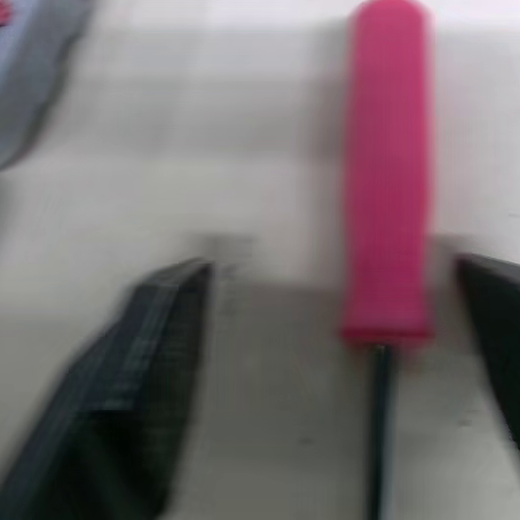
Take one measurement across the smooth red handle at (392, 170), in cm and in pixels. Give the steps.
Real size ≈ 1.8 cm
Opposite edges: (346, 170), (427, 170)
Apparent size = 427 − 346 = 81 px
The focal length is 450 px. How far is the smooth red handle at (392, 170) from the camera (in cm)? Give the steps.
Distance = focal length × real size / apparent size = 450 × 1.8 / 81 = 10.0 cm
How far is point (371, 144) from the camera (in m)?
0.102
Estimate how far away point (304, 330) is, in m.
0.098
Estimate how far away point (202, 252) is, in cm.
10.8
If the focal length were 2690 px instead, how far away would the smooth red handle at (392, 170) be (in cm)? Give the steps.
Distance = focal length × real size / apparent size = 2690 × 1.8 / 81 = 59.8 cm
